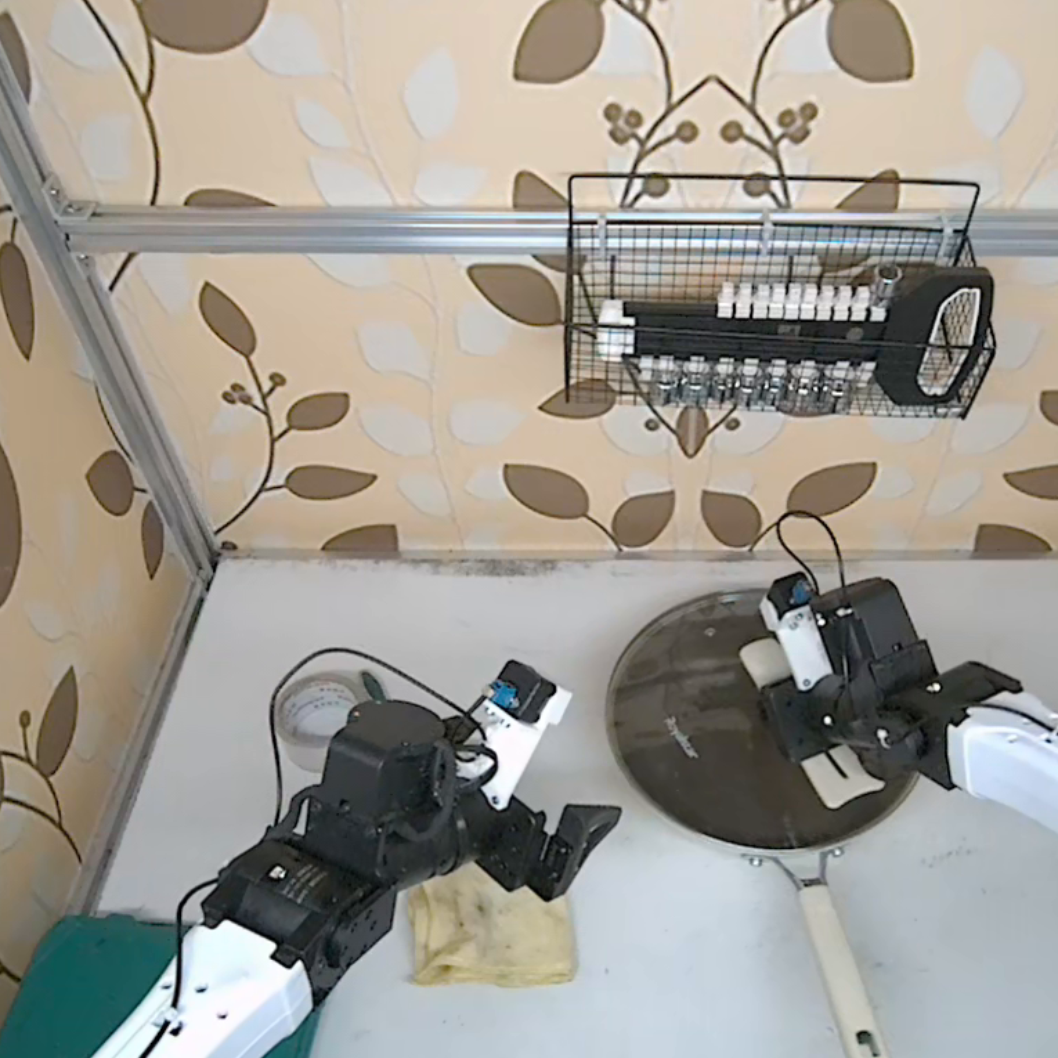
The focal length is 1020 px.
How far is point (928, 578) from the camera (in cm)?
121.8
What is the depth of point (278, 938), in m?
0.52
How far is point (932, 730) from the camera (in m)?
0.65
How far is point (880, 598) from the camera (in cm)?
71.9
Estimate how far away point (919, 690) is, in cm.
68.6
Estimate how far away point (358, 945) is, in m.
0.56
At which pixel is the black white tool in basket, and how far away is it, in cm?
(761, 339), 84.7 cm
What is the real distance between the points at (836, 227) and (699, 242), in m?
0.12
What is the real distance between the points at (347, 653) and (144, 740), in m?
0.62
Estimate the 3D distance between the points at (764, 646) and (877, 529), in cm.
36.9
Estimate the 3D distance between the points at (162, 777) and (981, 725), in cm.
83.2
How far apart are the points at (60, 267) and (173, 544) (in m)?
0.35
